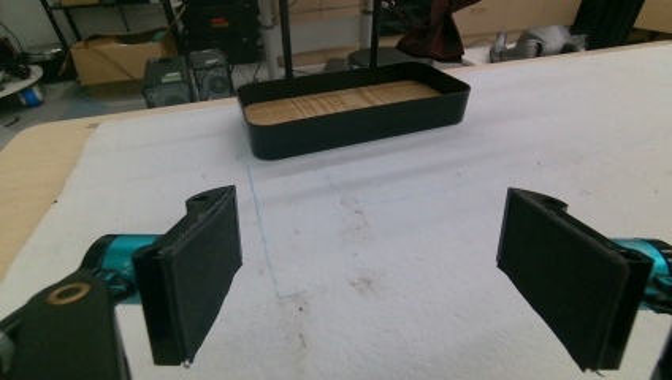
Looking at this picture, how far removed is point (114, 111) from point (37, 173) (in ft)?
6.570

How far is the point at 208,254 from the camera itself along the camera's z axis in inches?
3.24

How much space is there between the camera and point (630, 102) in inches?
13.64

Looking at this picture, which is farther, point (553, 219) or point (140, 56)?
point (140, 56)

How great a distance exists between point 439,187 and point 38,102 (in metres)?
2.741

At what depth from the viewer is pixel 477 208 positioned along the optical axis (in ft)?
0.727

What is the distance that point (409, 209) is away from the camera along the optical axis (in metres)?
0.222

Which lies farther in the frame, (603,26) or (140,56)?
(140,56)

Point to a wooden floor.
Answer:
[354,106]

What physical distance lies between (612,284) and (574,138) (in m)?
0.283

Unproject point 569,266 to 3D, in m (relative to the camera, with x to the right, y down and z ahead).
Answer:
(0.049, 0.016, 0.072)

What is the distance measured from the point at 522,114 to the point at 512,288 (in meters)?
0.219

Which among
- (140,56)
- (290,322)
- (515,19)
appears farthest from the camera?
(515,19)

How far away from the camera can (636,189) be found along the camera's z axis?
23.2 centimetres

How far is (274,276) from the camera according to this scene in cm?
18.1

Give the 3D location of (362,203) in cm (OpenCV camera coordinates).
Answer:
(1.7, 0.9, 22.9)

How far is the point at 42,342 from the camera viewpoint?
1.95 inches

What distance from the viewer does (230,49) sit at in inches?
100.96

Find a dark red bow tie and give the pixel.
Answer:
(431, 29)
